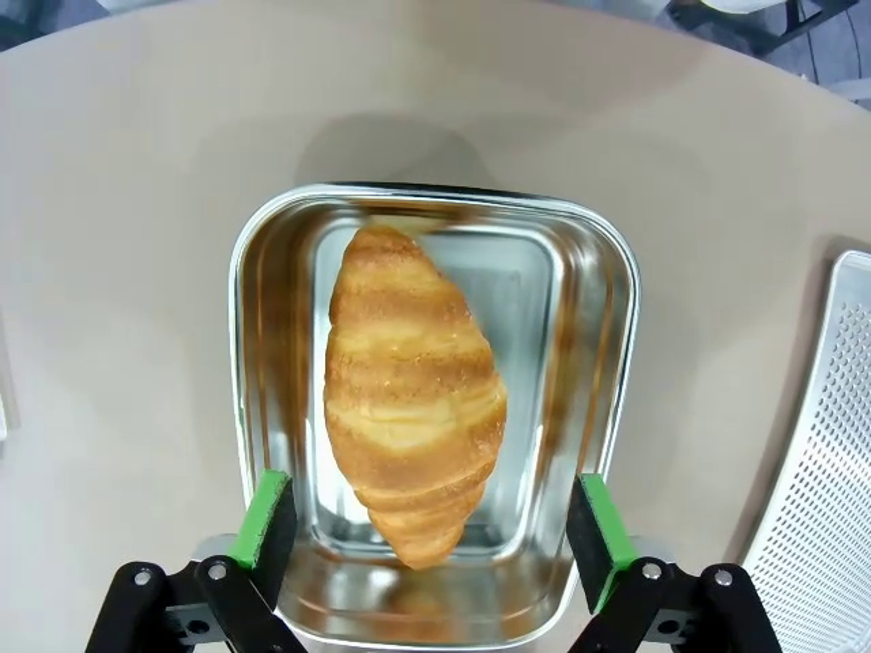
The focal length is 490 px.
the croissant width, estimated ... 0.066 m
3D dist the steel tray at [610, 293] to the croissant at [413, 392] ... 0.073 m
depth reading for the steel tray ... 0.154 m
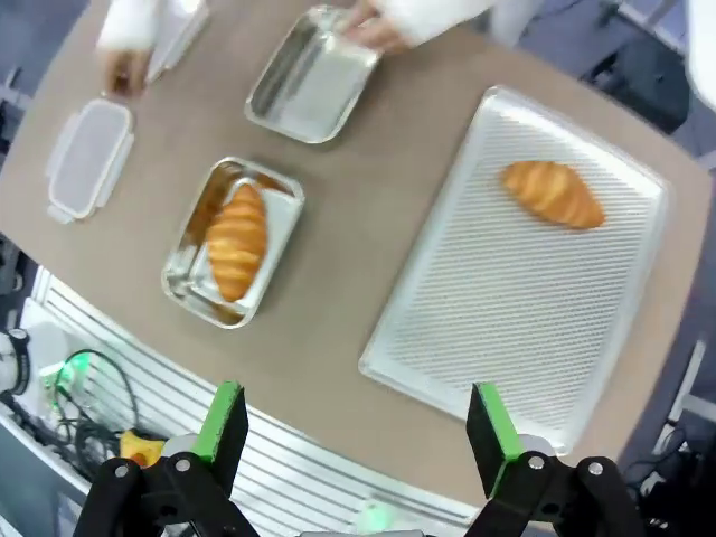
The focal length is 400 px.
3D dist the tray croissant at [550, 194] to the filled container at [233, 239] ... 0.382 m
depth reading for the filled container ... 0.468 m
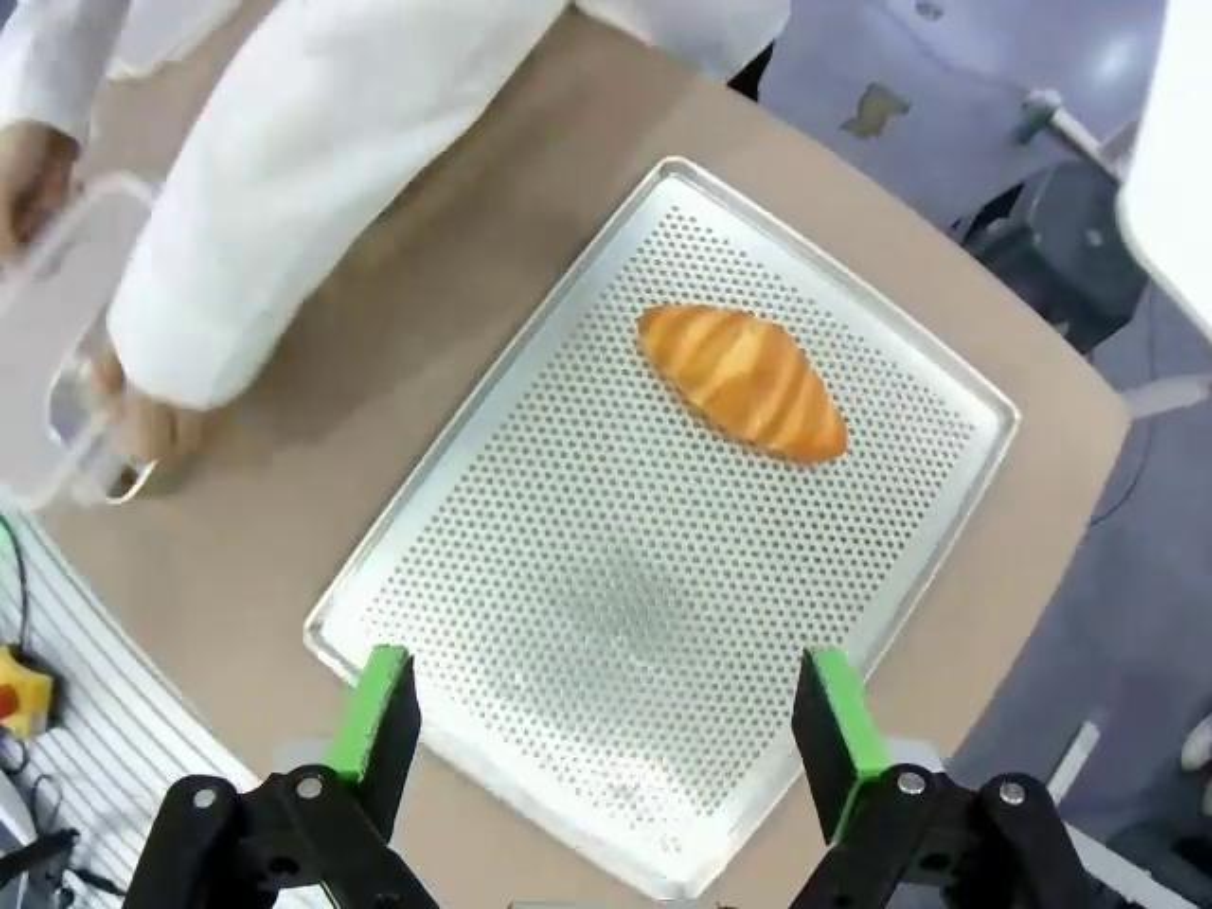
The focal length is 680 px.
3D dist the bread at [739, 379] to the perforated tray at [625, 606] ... 0.153 m
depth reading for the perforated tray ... 0.415 m
